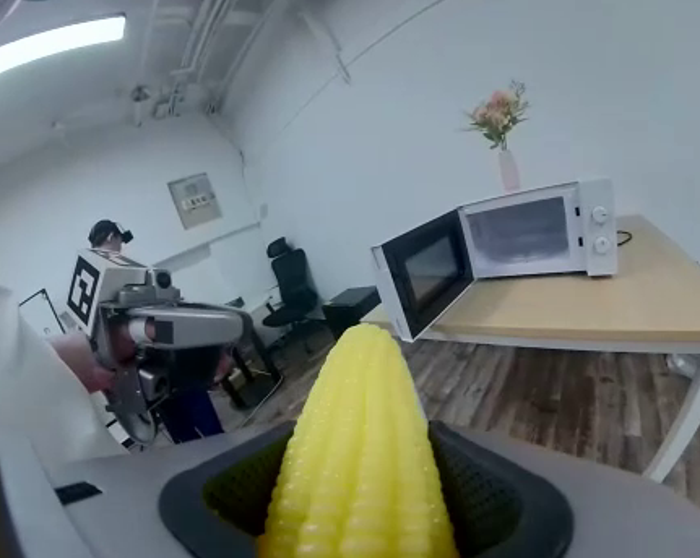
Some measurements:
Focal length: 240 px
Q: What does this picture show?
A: A gripper holds a yellow corn cob in a room where an open white microwave with a vase of flowers on top sits on a wooden table, while a person with another gripper device is at the left.
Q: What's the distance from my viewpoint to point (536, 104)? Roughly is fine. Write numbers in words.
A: Three feet
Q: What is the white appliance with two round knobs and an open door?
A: A microwave oven
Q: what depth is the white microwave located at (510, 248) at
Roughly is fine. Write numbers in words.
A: Two feet
